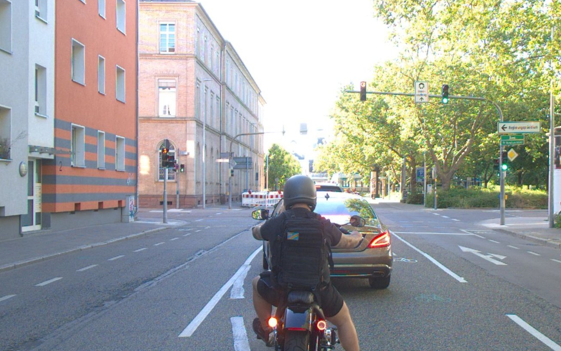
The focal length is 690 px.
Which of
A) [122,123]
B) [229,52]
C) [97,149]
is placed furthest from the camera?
[229,52]

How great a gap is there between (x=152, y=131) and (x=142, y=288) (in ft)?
127

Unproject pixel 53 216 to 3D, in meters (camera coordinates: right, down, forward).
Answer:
(-7.19, 1.26, 22.63)

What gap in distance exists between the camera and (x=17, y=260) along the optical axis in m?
15.1

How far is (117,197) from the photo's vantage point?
28.9 metres

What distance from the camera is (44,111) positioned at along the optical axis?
21911mm

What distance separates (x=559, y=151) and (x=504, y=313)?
2516cm

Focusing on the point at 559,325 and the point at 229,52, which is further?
the point at 229,52

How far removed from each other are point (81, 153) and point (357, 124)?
5349 cm

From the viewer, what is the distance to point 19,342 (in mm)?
7340

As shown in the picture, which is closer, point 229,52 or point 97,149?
point 97,149

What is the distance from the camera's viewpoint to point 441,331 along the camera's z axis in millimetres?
7361

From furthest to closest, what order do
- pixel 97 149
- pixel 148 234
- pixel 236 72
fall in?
pixel 236 72 > pixel 97 149 > pixel 148 234

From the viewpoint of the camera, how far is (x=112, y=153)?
2825 centimetres

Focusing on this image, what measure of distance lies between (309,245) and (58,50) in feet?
64.5

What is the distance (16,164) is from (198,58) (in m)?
30.6

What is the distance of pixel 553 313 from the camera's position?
844cm

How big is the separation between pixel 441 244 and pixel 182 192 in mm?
31906

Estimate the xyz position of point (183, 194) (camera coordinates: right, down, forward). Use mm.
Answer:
(-6741, 1282, 48851)

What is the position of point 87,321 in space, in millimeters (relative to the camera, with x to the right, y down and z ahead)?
(-2298, 1660, 8441)

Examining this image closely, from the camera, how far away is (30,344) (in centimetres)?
721

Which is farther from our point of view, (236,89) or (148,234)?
(236,89)

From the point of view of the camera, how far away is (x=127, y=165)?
30351 mm
